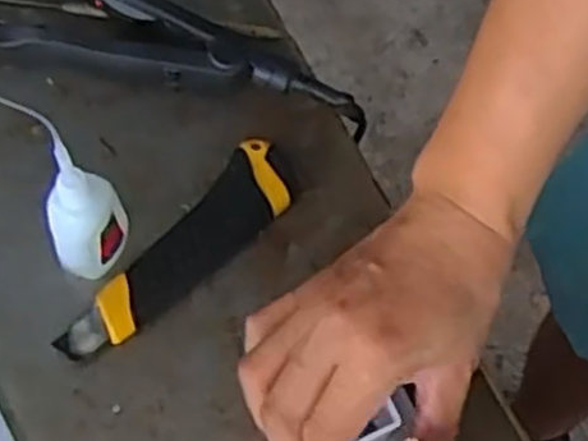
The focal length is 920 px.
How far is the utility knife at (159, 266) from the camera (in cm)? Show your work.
Opposite edges: (274, 153), (74, 361)
Physical span across the view ≈ 15.5 cm
Apparent span = √((274 − 74)² + (361 − 153)²) = 289 px
Distance = focal length × physical span / apparent span = 920 × 15.5 / 289 = 49.3 cm
